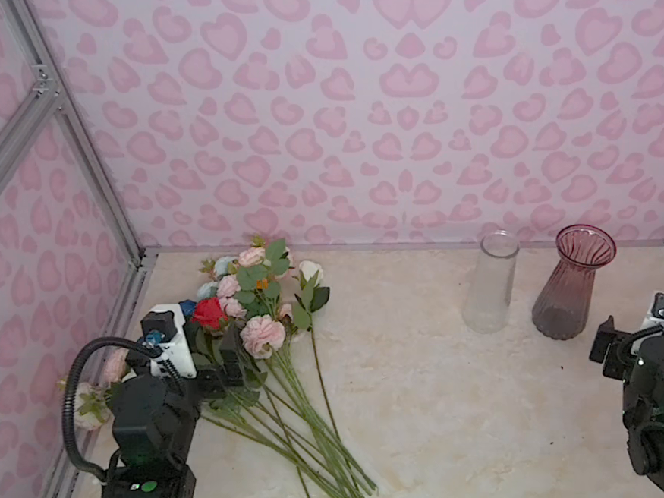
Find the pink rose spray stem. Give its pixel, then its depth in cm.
(275, 409), 96.7 cm
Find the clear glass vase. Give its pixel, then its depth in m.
(486, 306), 1.091 m
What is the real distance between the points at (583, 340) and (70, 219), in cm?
98.2
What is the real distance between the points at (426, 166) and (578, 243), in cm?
33.0
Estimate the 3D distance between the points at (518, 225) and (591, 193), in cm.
16.1
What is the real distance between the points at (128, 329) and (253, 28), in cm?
61.5
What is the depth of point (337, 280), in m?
1.176
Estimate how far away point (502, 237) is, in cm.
97.6
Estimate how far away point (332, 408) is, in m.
0.988
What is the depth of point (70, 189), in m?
1.042
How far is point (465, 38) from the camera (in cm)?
93.6
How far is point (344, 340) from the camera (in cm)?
108.3
